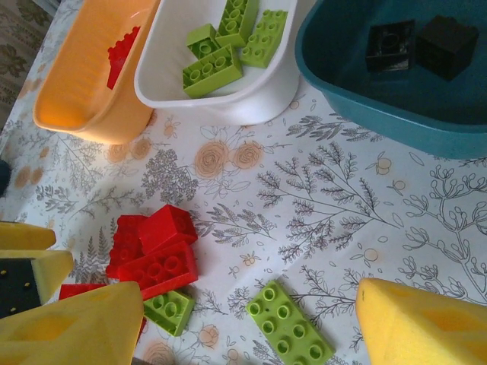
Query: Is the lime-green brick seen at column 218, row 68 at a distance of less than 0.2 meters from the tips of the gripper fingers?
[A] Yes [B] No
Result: B
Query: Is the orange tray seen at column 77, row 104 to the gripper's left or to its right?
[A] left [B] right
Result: A
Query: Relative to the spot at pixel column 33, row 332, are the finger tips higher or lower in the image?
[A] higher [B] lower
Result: A
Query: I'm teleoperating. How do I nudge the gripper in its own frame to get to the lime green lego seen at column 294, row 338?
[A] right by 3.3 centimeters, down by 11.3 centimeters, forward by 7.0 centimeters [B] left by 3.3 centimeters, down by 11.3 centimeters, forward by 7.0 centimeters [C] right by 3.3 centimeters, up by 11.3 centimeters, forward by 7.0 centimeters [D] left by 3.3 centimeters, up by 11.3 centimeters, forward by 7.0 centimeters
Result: A
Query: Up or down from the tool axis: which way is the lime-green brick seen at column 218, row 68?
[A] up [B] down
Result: A
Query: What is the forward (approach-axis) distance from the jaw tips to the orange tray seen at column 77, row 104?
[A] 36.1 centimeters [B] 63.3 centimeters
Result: A
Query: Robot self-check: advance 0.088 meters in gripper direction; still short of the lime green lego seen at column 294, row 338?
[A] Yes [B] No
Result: B
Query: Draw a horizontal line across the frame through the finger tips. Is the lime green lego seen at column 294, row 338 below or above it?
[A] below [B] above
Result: A
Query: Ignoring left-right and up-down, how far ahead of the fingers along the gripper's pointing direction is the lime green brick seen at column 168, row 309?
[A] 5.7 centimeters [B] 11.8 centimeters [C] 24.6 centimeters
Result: B
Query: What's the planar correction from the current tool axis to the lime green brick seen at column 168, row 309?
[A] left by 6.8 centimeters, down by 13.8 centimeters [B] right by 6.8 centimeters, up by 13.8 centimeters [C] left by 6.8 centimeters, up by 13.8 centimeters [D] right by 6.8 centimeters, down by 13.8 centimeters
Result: A
